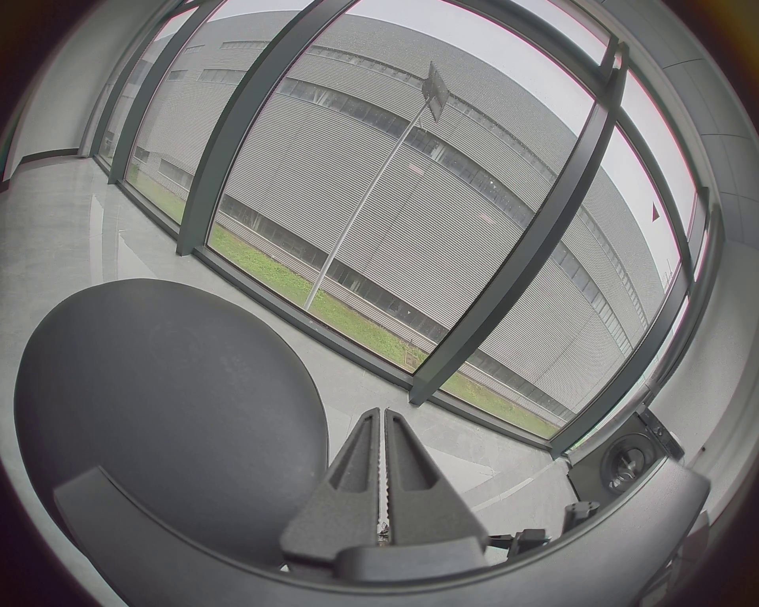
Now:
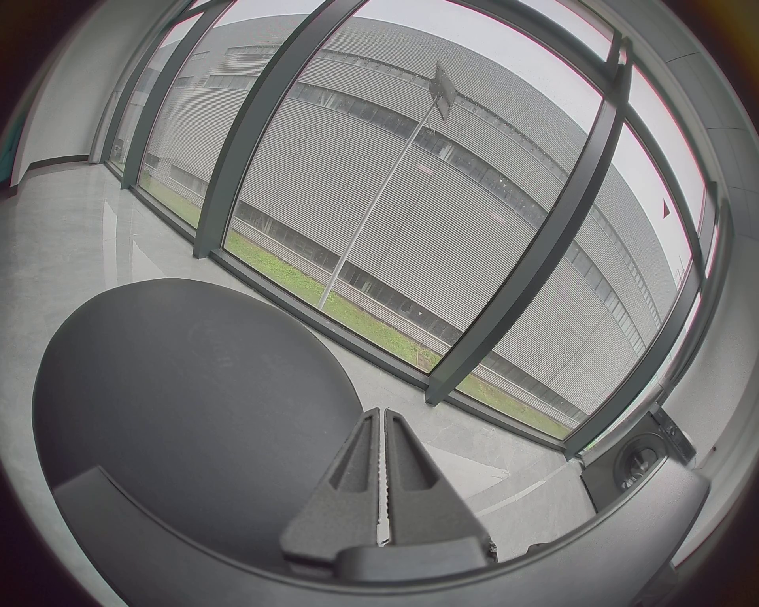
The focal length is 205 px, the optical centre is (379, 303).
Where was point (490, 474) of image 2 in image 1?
[476, 472]
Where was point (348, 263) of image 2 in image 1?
[336, 261]
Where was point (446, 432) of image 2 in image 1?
[432, 430]
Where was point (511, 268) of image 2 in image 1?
[498, 268]
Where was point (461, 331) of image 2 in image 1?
[448, 330]
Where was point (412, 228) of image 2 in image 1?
[401, 227]
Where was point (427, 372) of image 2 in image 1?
[411, 372]
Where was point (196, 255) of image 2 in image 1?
[179, 252]
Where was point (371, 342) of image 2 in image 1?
[358, 340]
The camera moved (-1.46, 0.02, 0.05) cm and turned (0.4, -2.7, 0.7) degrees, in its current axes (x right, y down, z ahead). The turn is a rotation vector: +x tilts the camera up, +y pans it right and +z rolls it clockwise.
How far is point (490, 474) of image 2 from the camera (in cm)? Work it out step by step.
Match in image 1: (476, 472)
Lens distortion: too large to triangulate
Depth ~ 70.2 cm
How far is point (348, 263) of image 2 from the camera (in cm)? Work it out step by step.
Match in image 1: (336, 261)
Lens distortion: small
With the camera's turn undone = (336, 261) rotated by (-0.4, 2.7, -0.7) degrees = (346, 263)
Parallax in x = 346 - 348 = -2 px, too small to triangulate
Depth ~ 94.7 cm
